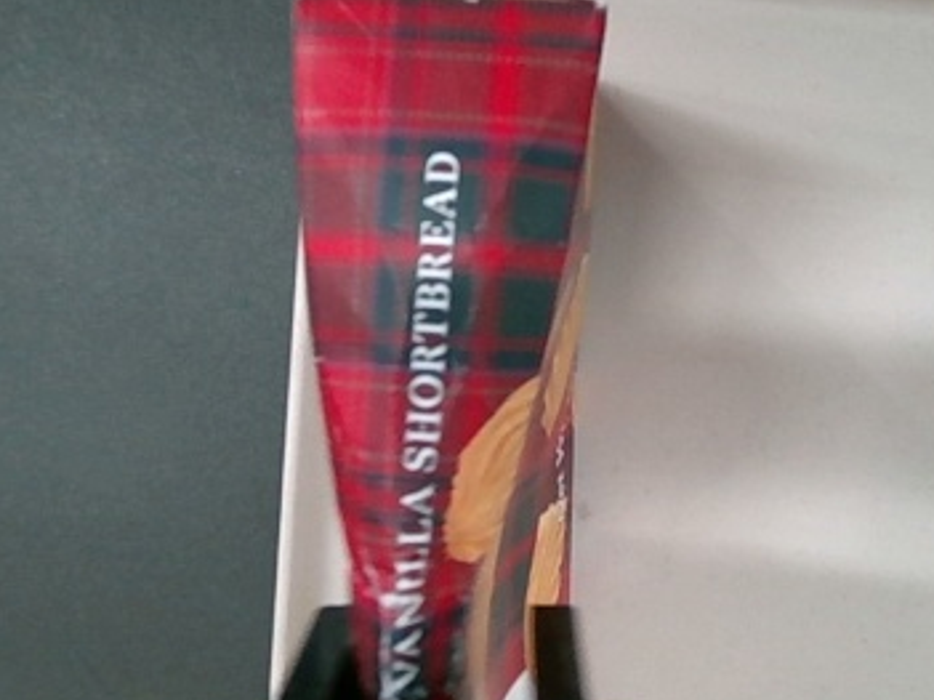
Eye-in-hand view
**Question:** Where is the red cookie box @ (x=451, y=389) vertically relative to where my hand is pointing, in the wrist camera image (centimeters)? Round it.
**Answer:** up: 5 cm

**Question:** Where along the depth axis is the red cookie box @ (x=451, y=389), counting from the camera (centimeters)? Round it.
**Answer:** ~13 cm

